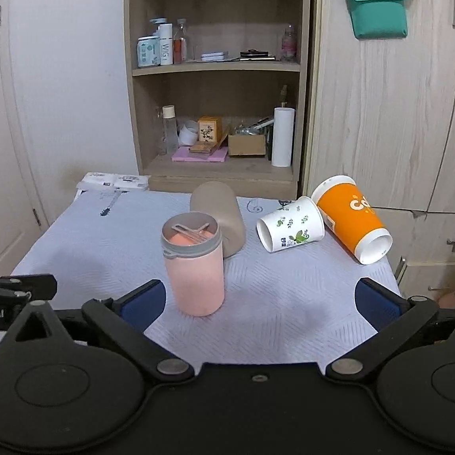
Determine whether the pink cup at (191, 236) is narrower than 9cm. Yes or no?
Yes.
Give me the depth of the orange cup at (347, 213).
42.0cm.
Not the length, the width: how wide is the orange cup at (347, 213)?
6.9cm.
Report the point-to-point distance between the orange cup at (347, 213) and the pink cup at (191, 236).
23.9cm.
